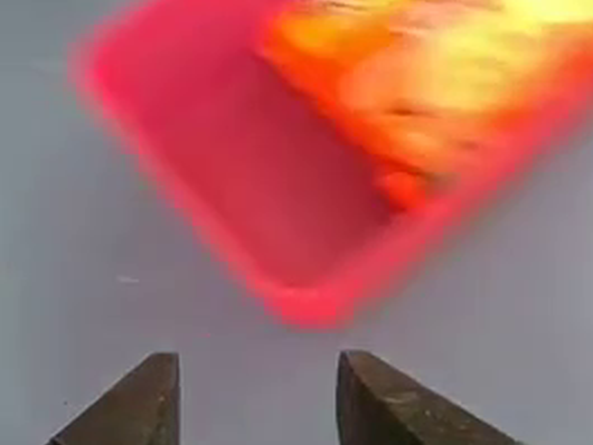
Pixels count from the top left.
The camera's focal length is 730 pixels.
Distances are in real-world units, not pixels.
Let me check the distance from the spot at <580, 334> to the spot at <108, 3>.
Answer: 24.9 cm
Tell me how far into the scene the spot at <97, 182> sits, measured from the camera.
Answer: 30.2 cm
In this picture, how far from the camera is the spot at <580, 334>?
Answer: 26.7 cm
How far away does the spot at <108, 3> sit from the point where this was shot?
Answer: 34.5 cm
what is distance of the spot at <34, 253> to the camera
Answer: 28.9 cm
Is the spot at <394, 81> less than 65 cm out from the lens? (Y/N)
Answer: Y
